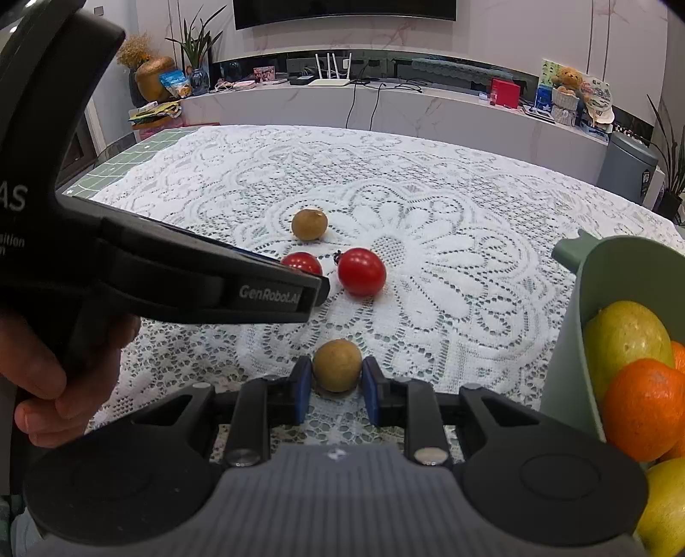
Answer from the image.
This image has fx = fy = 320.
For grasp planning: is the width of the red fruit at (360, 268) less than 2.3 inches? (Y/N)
Y
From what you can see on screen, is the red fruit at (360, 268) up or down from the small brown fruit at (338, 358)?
Up
